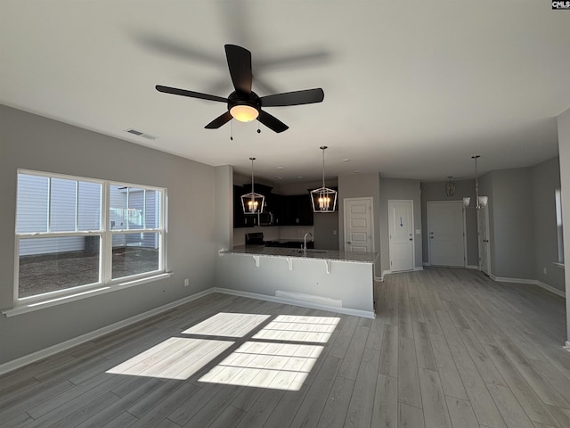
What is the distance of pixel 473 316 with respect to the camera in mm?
3564

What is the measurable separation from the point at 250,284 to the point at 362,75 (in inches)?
156

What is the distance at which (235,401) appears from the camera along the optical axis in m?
1.94

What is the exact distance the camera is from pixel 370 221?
5.75m

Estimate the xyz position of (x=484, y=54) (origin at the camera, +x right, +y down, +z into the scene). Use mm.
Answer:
(1456, -1163, 1699)

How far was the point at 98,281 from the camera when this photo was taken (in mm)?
3176

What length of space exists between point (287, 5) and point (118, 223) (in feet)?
11.5

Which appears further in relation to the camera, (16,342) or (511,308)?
(511,308)

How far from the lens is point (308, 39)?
5.11 feet

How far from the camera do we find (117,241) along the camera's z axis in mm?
3412

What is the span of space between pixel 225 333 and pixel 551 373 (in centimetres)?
349

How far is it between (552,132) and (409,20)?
11.2 ft

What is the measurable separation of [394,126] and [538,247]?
4996 millimetres

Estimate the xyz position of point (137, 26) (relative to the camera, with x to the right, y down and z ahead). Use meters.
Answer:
(-0.92, -1.17, 1.44)

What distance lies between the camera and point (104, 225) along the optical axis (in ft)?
10.6

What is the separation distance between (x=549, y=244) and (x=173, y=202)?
7.41 metres

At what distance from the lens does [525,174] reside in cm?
532

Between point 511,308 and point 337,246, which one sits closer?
point 511,308

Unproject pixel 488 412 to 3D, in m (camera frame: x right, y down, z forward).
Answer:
(1.57, 1.53, 1.79)

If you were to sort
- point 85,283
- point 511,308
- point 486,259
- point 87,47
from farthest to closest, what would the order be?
1. point 486,259
2. point 511,308
3. point 85,283
4. point 87,47

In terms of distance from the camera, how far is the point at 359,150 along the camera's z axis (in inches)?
158

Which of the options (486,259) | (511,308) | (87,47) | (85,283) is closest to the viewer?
(87,47)

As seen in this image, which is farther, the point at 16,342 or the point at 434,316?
the point at 434,316
